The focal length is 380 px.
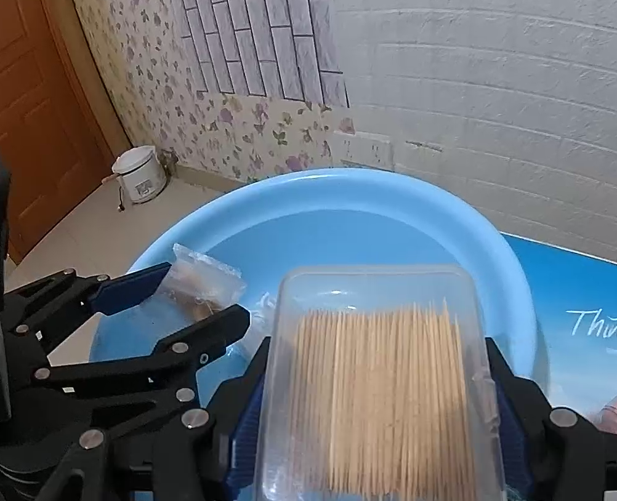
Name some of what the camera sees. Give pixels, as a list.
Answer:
- clear toothpick box (382,414)

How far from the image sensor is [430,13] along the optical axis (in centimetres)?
57.6

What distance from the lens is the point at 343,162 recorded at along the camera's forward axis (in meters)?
1.02

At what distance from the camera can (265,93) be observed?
1030mm

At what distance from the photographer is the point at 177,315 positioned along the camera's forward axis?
20.5 cm

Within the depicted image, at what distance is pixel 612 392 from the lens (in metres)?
0.18

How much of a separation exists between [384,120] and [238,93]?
52.2 centimetres

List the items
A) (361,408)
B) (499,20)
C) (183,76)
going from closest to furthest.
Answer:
(361,408), (499,20), (183,76)

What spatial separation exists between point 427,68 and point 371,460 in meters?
0.75

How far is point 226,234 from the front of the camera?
0.29 meters

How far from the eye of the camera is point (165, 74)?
4.260 ft

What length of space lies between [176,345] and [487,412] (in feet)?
0.39

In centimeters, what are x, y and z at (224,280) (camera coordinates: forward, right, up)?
(19.8, -4.5, -1.6)

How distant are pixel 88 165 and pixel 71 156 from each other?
0.14m

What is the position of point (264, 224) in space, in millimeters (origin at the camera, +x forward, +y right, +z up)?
(295, -35, 20)

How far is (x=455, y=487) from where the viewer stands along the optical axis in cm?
7.7

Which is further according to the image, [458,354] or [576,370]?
[576,370]

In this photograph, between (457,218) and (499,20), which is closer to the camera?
(457,218)
